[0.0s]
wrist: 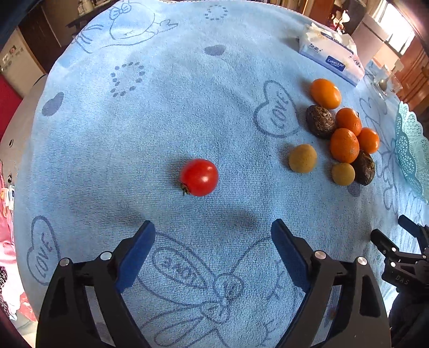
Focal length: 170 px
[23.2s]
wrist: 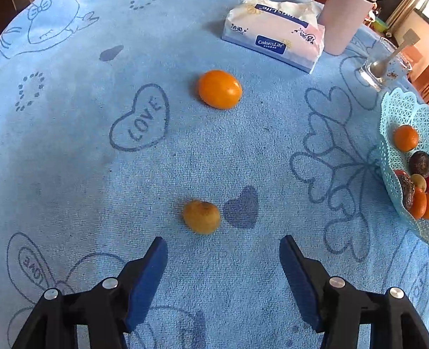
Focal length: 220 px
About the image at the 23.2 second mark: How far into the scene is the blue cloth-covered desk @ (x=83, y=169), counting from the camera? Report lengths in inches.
7.0 inches
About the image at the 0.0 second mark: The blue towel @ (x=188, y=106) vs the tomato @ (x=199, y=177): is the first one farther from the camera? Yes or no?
Yes
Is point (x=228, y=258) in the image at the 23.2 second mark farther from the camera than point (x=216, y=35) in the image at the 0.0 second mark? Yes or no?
No
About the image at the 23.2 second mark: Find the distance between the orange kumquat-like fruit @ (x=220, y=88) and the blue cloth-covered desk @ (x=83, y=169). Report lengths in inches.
5.8 inches
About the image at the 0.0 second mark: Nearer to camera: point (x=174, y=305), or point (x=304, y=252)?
Point (x=304, y=252)
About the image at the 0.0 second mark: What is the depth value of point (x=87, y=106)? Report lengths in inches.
6.2 inches
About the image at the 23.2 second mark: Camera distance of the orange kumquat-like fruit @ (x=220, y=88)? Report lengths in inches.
7.5 inches
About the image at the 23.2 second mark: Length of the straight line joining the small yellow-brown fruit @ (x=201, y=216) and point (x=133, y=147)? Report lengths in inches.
3.6 inches
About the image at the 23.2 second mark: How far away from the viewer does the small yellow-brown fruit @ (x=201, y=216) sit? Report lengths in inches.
6.1 inches
